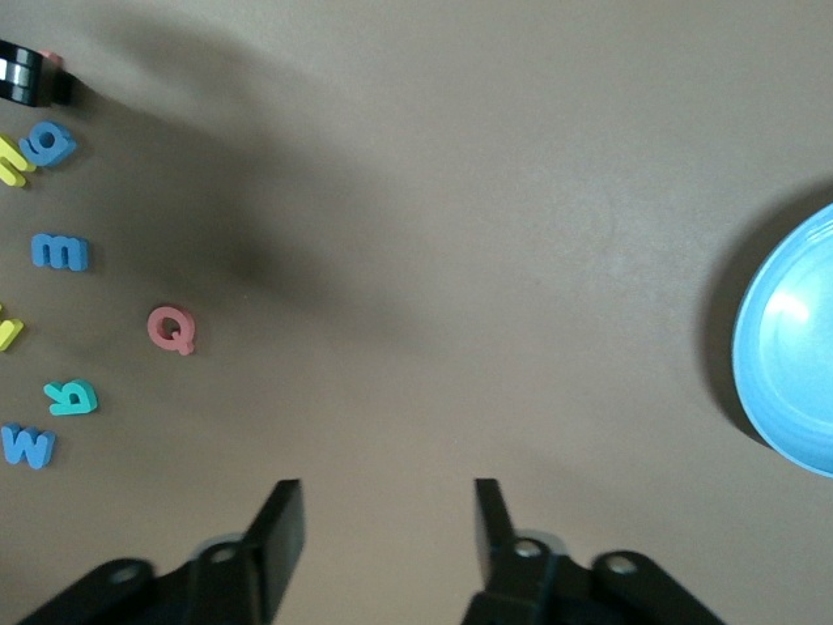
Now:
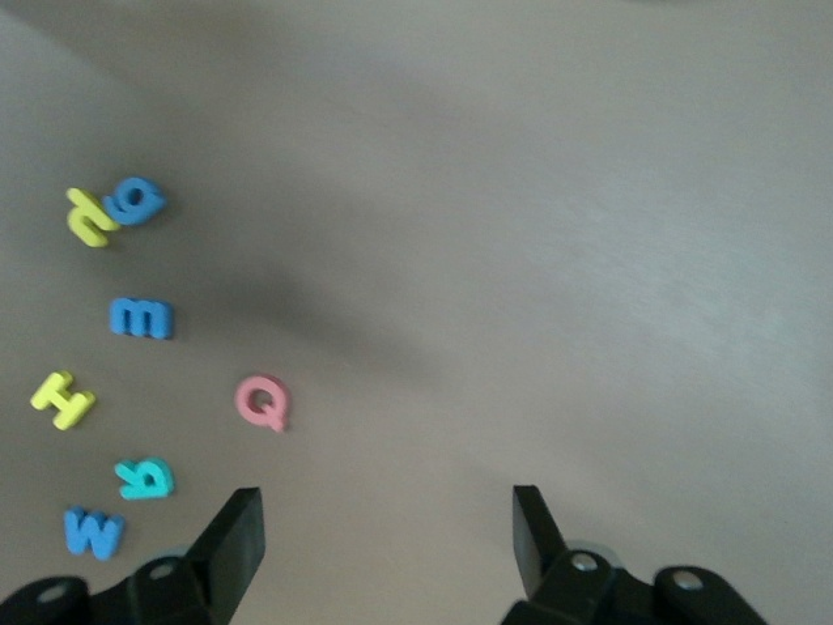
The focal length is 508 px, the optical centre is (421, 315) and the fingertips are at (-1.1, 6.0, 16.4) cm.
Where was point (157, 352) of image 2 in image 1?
[75, 283]
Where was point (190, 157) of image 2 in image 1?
[97, 104]
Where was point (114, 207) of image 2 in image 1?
[29, 149]
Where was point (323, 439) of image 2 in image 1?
[226, 364]
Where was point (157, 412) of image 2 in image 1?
[79, 338]
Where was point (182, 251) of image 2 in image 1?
[94, 191]
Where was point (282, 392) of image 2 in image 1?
[189, 321]
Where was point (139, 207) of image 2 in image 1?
[52, 150]
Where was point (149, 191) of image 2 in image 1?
[61, 135]
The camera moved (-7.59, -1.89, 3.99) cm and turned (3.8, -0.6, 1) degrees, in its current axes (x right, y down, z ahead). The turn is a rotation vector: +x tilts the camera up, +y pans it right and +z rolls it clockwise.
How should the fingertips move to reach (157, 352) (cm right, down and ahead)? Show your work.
Same point in image 1: (75, 283)
Lens distortion: small
With the camera's turn undone = (75, 283) rotated by (-3.8, 0.6, -1) degrees = (83, 323)
Parallax in x = 83 − 157 = -74 px
Pixels from centre = 83 − 421 = -338 px
Depth = (focal length × move right − pixels from centre × move ahead) ÷ parallax = (508 × (-7.59) − (-338) × 3.99) ÷ (-74) = (-3855.72 − (-1348.62)) ÷ (-74) = -2507.1 ÷ (-74) = 33.9 cm
Right of the camera ≈ -17.8 cm
Down from the camera ≈ 2.5 cm
From the fingertips = (right, down, depth) − fingertips = (-17.8, 2.5, 33.9) − (-1.1, 6.0, 16.4) = (-16.7, -3.5, 17.5) cm
Is that point where the fingertips would close? no
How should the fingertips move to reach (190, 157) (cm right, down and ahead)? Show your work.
Same point in image 1: (97, 104)
Lens distortion: small
With the camera's turn undone = (97, 104) rotated by (-3.8, 0.6, -1) degrees = (109, 149)
Parallax in x = 109 − 190 = -81 px
Pixels from centre = 109 − 421 = -312 px
Depth = (focal length × move right − pixels from centre × move ahead) ÷ parallax = (508 × (-7.59) − (-312) × 3.99) ÷ (-81) = (-3855.72 − (-1244.88)) ÷ (-81) = -2610.84 ÷ (-81) = 32.2 cm
Right of the camera ≈ -14.9 cm
Down from the camera ≈ -10.2 cm
From the fingertips = (right, down, depth) − fingertips = (-14.9, -10.2, 32.2) − (-1.1, 6.0, 16.4) = (-13.8, -16.2, 15.8) cm
Is that point where the fingertips would close? no
